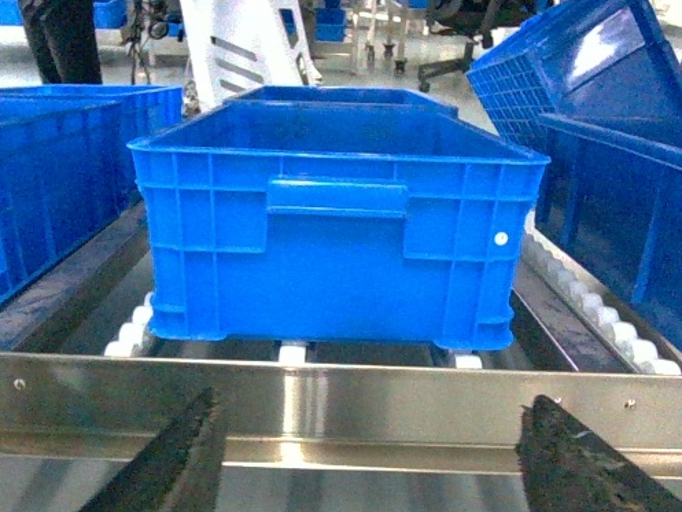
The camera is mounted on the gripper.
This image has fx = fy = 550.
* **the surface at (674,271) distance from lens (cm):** 52.2
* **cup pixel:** no cup visible
